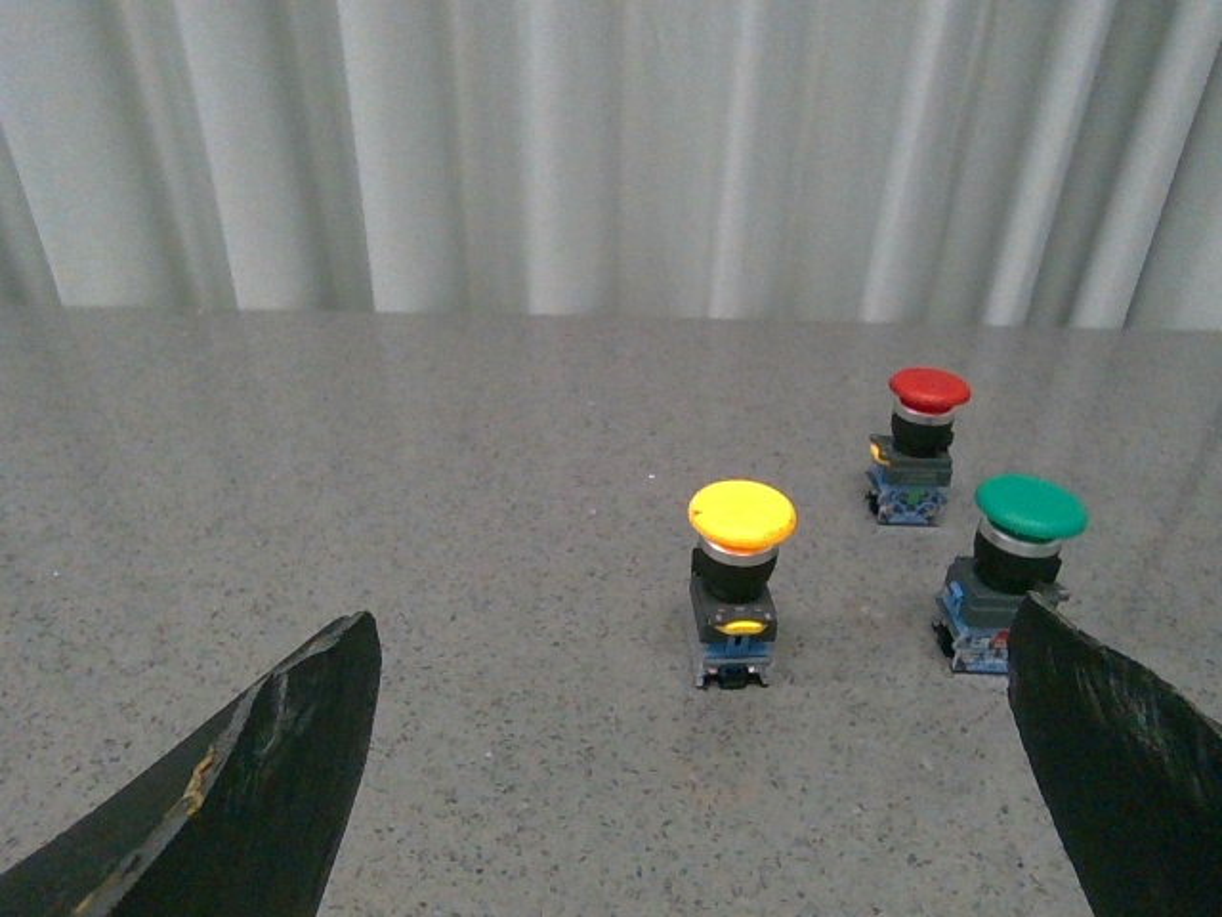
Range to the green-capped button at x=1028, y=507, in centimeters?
28.4
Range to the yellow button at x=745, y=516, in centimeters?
27.0
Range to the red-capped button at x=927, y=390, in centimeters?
36.2
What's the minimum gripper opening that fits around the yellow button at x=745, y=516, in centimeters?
3.8
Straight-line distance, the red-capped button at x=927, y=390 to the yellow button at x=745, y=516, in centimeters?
14.9
